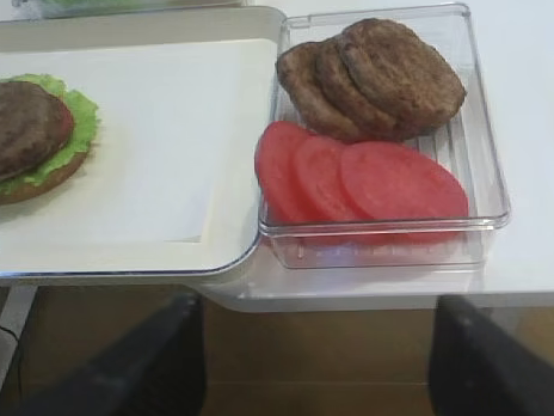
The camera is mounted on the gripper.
i need the depth for the spot at (479, 401)
[A] 5.8 cm [B] 9.0 cm
[B] 9.0 cm
Where along the depth axis is the spot at (153, 263), counting from the camera?
[A] 25.2 cm [B] 36.2 cm
[B] 36.2 cm
What's the range from the camera to the spot at (425, 372)?
[A] 55.5 cm [B] 168.7 cm [C] 116.4 cm [D] 80.4 cm
[C] 116.4 cm
What's the range from the camera to the spot at (474, 269)?
[A] 32.7 cm [B] 47.9 cm
[A] 32.7 cm
distance from camera to the spot at (211, 200)?
[A] 38.9 cm [B] 95.4 cm [C] 60.9 cm [D] 149.5 cm
[A] 38.9 cm
If I'm looking through this camera, how far away is the spot at (435, 89)?
[A] 80.3 cm [B] 37.5 cm
[B] 37.5 cm
